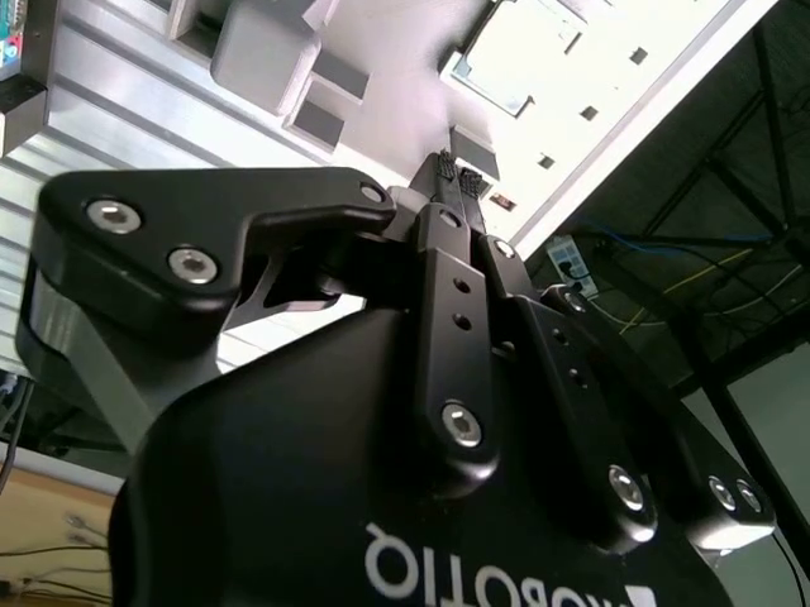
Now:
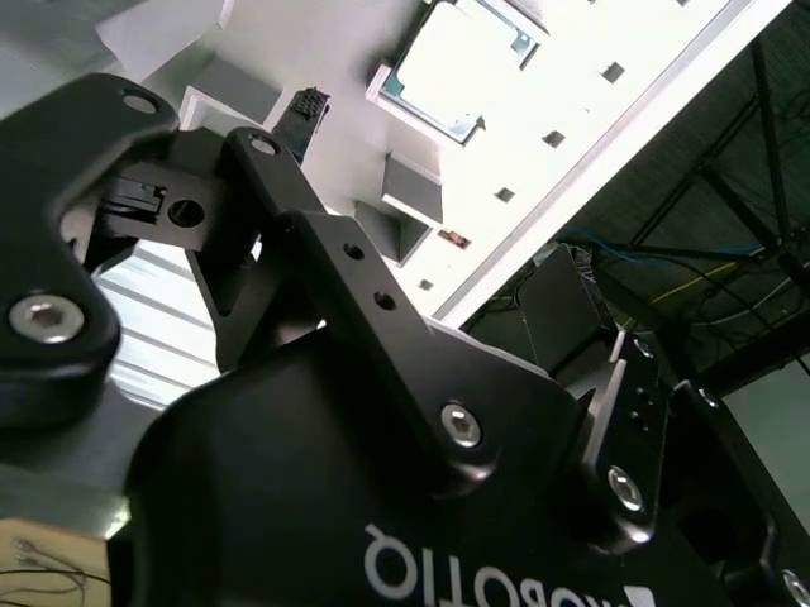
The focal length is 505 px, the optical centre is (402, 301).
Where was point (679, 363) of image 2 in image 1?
[692, 353]
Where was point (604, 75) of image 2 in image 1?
[631, 58]
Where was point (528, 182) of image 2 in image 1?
[566, 151]
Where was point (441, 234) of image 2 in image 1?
[491, 198]
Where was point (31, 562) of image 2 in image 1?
[78, 539]
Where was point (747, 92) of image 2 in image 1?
[752, 87]
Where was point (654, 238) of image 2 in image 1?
[665, 229]
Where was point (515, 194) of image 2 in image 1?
[555, 161]
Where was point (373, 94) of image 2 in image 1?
[446, 76]
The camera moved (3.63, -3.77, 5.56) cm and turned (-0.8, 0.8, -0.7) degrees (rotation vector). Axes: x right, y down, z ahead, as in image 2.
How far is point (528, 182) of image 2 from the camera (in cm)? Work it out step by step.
Same point in image 1: (566, 151)
Lens distortion: small
Corrected for the turn = (566, 151) rotated by (0.8, -0.8, 0.7) degrees = (561, 146)
Disparity in y = 146 − 182 = -36 px
Pixels from centre = 146 − 301 = -155 px
Depth = (focal length × move down − pixels from centre × move ahead) / disparity = (505 × (-3.77) − (-155) × 5.56) / (-36) = (-1903.85 − (-861.8)) / (-36) = -1042.05 / (-36) = 28.9 cm
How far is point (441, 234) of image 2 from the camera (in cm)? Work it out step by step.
Same point in image 1: (491, 198)
Lens distortion: small
Corrected for the turn = (491, 198) rotated by (0.8, -0.8, 0.7) degrees = (485, 192)
Disparity in x = 485 − 441 = 44 px
Pixels from centre = 485 − 402 = 83 px
Depth = (focal length × move right − pixels from centre × move ahead) / disparity = (505 × 3.63 − 83 × 5.56) / 44 = (1833.15 − 461.48) / 44 = 1371.67 / 44 = 31.2 cm
